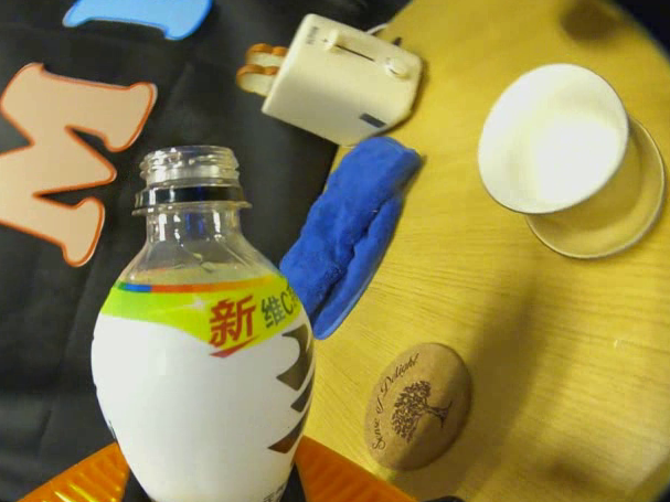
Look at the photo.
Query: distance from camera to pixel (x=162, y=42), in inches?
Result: 19.5
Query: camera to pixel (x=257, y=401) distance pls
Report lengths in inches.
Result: 2.8
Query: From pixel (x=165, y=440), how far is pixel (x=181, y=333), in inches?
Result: 1.2
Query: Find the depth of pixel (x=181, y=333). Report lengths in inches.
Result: 2.6
